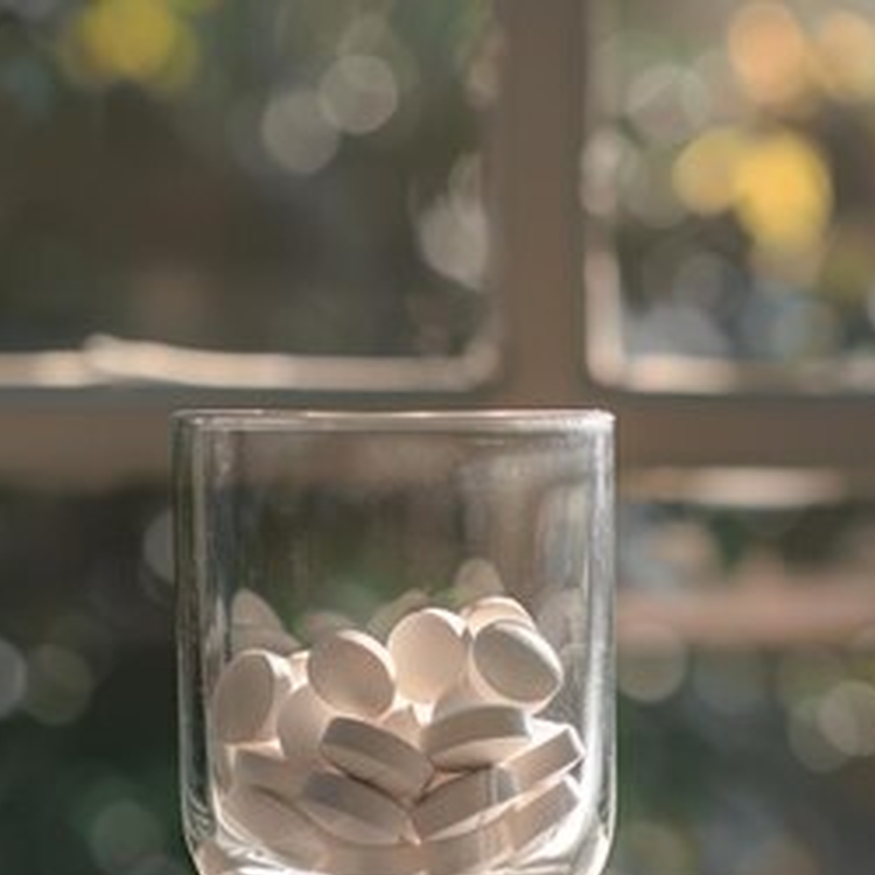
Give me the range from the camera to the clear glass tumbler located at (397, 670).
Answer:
about 80.8 cm
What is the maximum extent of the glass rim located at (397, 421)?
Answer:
about 7.3 cm
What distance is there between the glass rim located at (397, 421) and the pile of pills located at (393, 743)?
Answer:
about 5.4 cm
